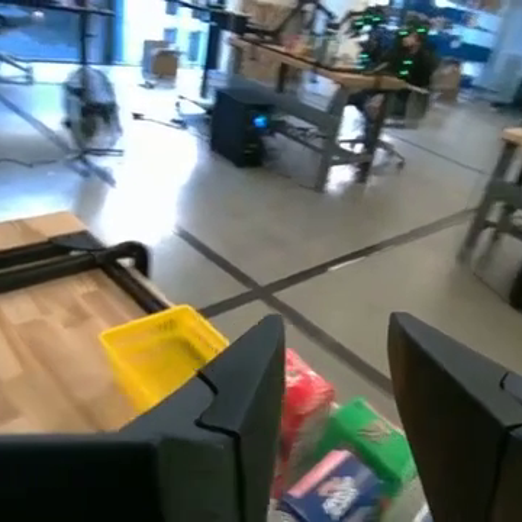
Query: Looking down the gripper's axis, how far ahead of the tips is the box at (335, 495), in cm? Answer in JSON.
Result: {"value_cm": 13.7}
